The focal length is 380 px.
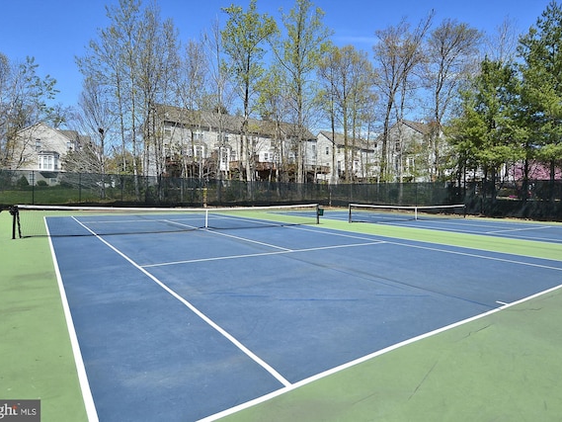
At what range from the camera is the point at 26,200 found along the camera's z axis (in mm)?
21570

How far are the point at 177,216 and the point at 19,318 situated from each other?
15926mm

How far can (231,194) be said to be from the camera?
27.4m

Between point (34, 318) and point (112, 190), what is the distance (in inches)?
816

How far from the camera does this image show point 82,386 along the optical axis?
111 inches

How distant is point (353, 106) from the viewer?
115 ft

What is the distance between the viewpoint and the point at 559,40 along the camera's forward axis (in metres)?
21.9

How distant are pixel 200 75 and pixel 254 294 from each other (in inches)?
1160

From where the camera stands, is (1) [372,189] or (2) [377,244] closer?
(2) [377,244]

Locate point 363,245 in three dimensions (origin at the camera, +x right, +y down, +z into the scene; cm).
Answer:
(225, 94, 1019)

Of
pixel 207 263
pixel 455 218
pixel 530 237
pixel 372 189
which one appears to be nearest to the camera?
pixel 207 263

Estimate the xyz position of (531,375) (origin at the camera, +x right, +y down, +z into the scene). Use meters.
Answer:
(2.05, 1.34, 3.04)

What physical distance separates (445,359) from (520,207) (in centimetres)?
2321

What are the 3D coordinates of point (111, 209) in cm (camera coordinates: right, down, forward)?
(-961, -11, 2157)

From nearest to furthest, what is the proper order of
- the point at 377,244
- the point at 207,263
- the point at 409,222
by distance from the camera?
the point at 207,263 → the point at 377,244 → the point at 409,222

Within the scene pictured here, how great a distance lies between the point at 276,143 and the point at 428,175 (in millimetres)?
16490

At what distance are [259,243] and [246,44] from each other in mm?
23597

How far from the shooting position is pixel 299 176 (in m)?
34.8

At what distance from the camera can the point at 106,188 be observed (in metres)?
23.4

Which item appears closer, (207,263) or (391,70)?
(207,263)

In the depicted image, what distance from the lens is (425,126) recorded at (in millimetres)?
32632

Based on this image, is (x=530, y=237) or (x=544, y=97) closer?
(x=530, y=237)

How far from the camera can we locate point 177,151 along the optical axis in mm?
37271
